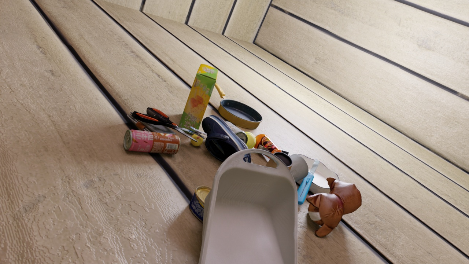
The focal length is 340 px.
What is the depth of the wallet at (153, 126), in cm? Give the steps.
Edge pixels: (127, 114), (175, 134)
Actual span across the view ≈ 16.0 cm
Apparent span = √((175 − 127)² + (134 − 114)²) = 52 px
Distance = focal length × actual span / apparent span = 340 × 16.0 / 52 = 104.6 cm
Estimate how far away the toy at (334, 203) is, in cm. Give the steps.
Edge pixels: (315, 234), (361, 194)
Actual span across the view ≈ 17.6 cm
Apparent span = √((361 − 315)² + (234 − 194)²) = 61 px
Distance = focal length × actual span / apparent span = 340 × 17.6 / 61 = 98.1 cm
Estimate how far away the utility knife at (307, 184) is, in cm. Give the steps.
Edge pixels: (316, 159), (298, 204)
Actual span across the view ≈ 15.6 cm
Apparent span = √((316 − 298)² + (204 − 159)²) = 48 px
Distance = focal length × actual span / apparent span = 340 × 15.6 / 48 = 110.5 cm
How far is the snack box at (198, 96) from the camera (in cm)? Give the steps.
Edge pixels: (210, 66), (188, 129)
Actual span across the view ≈ 23.3 cm
Apparent span = √((210 − 188)² + (129 − 66)²) = 67 px
Distance = focal length × actual span / apparent span = 340 × 23.3 / 67 = 118.2 cm
